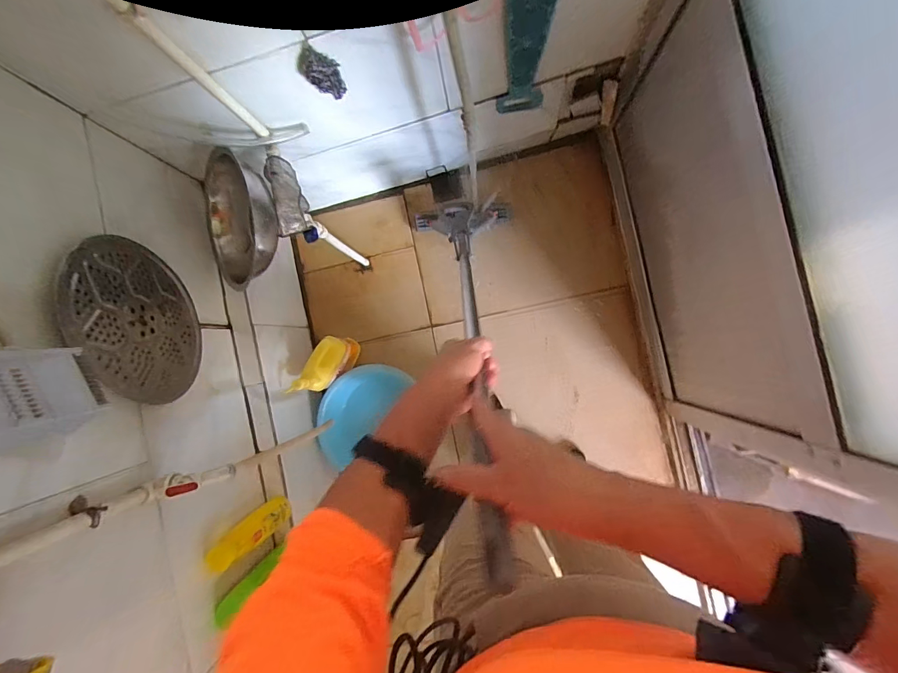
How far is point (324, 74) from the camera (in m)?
0.69
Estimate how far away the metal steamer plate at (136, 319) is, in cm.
68.5
